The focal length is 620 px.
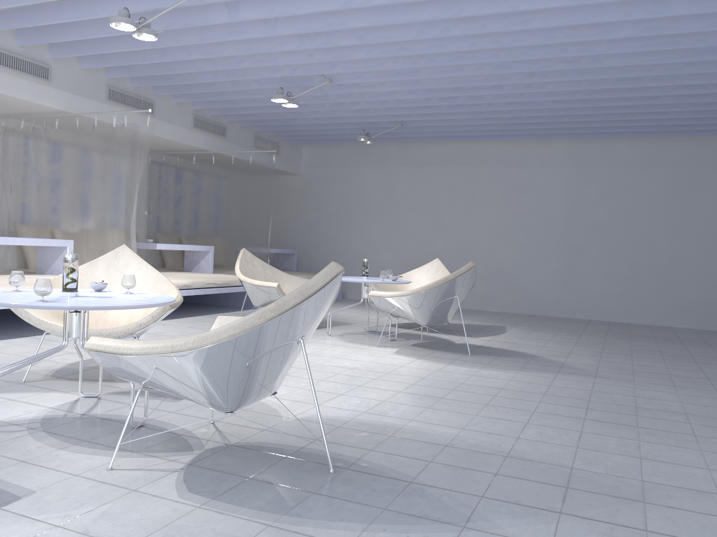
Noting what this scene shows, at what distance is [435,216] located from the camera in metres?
9.54

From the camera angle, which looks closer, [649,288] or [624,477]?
[624,477]

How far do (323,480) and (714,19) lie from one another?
13.7 feet

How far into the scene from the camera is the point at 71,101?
609cm

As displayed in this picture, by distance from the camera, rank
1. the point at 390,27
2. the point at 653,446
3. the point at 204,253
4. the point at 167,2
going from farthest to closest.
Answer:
the point at 204,253
the point at 390,27
the point at 167,2
the point at 653,446

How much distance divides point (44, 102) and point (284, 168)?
14.7 feet

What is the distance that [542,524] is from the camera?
74.2 inches

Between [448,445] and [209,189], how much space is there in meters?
6.19

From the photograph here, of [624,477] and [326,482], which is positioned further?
[624,477]

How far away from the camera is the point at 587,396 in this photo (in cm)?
372

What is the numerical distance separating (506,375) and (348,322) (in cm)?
280

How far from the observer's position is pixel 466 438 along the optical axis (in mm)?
2739

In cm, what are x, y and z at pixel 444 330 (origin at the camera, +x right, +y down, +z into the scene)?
(91, 65, 656)

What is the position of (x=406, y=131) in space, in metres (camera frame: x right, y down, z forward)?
(0.66, -1.88, 8.52)

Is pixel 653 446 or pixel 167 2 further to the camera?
pixel 167 2

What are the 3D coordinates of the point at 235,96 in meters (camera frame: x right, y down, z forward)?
(-1.40, -1.97, 7.09)

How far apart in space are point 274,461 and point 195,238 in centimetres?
621

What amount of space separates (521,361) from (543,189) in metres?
4.65

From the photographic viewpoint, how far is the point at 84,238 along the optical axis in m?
6.04

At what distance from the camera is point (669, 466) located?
2501mm

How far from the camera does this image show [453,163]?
941 centimetres

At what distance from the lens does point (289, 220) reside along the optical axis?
10.5 metres

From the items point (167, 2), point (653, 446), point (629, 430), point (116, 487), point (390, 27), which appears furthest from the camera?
point (390, 27)
